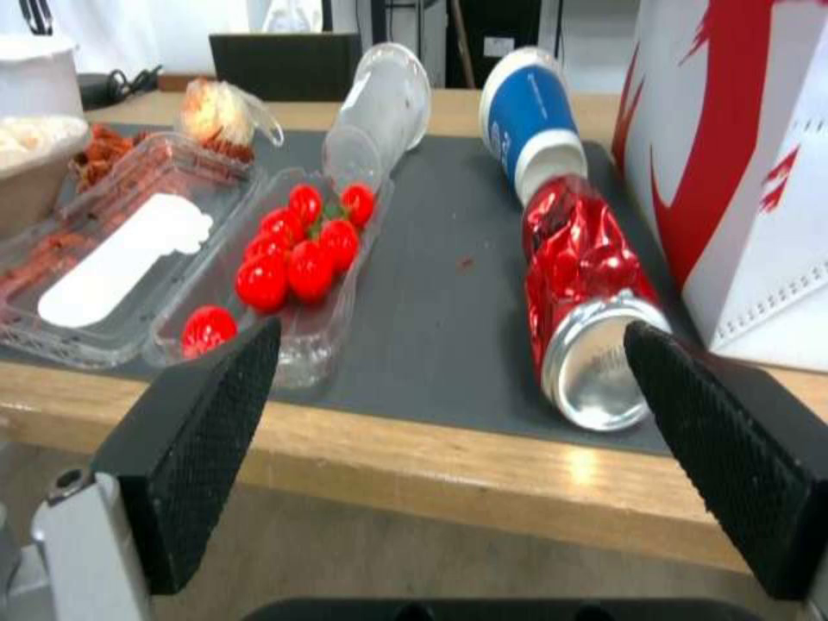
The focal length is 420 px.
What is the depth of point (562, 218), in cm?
25.2
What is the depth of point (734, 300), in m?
0.22
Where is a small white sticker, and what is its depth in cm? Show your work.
Location: (168, 225)
Edges: (61, 325), (195, 205)
Span in the image = √((195 - 61)² + (325 - 205)²) = 180 px
Actual span ≈ 12.1 cm
Depth = focal length · actual span / span in the image = 420 · 12.1 / 180 = 28.2 cm
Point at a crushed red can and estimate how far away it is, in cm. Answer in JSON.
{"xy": [591, 300], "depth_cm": 17.6}
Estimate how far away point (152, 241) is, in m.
0.29
